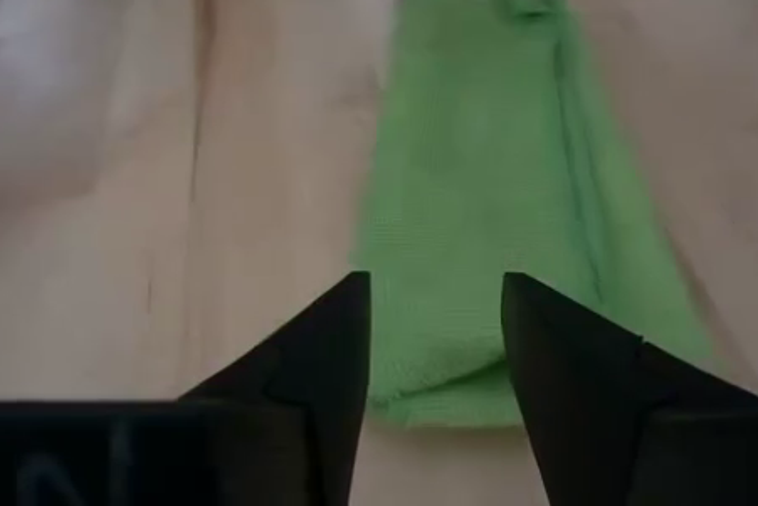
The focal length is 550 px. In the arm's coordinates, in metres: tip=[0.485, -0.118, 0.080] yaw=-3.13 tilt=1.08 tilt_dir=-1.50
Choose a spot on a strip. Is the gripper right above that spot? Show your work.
Strip: at (444, 390)
Where the gripper would land: (461, 441)
Offset right in the picture ≈ -0.004 m
Offset up in the picture ≈ 0.012 m
Picture right, in the arm's axes = (cos(yaw), sin(yaw)) = (cos(-3.13), sin(-3.13)) = (-1.000, -0.012)
Picture up, in the arm's axes = (-sin(yaw), cos(yaw)) = (0.012, -1.000)
Move = offset right × picture right + offset up × picture up = -0.004 × (-1.000, -0.012) + 0.012 × (0.012, -1.000) = (0.004, -0.012) m
New position = tip + move = (0.485, -0.118) + (0.004, -0.012) = (0.489, -0.130) m
Distance to move = √(0.004² + (-0.012)²) = 0.013 m
Lined up (within 0.02 m)? 0.013 < 0.02, so yes
